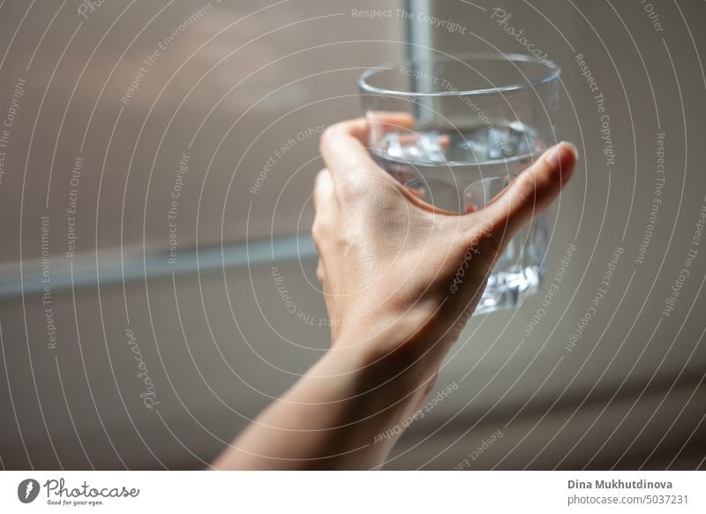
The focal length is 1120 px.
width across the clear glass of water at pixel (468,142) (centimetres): 7
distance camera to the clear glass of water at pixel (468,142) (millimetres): 460
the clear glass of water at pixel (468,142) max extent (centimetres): 10
